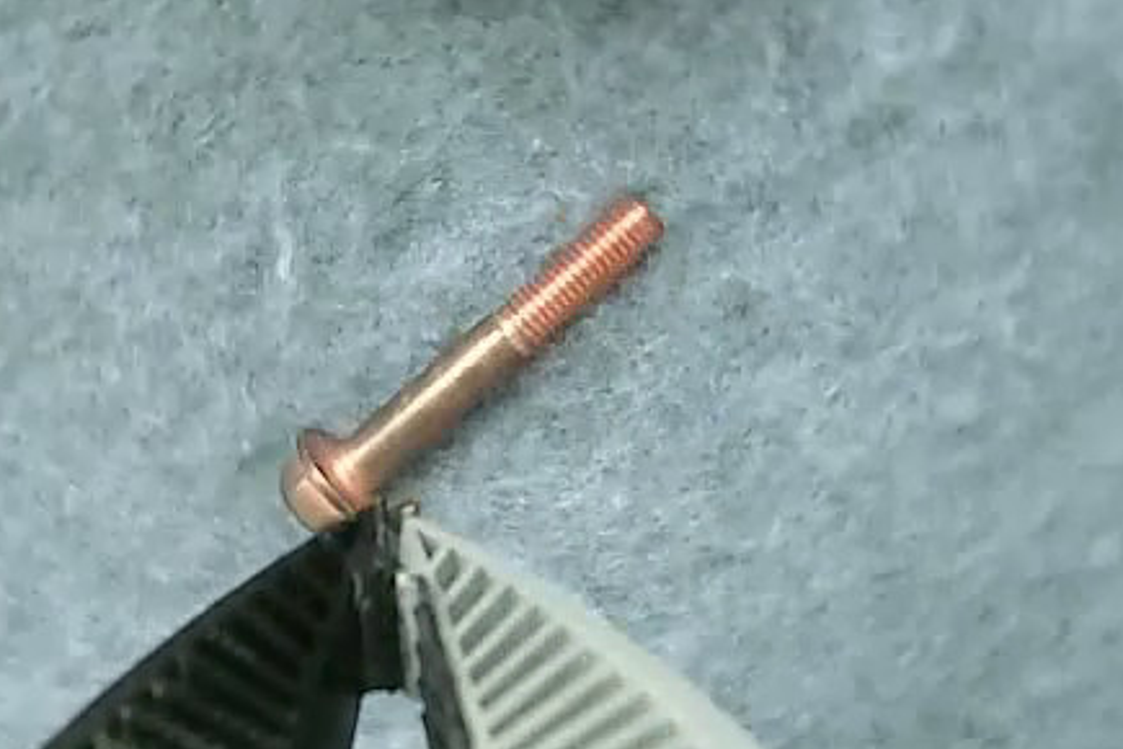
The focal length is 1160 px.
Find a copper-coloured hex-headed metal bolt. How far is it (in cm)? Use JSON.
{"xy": [334, 476], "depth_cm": 19.8}
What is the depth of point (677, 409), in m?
0.195
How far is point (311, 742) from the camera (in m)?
0.099
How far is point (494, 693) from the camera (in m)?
0.101
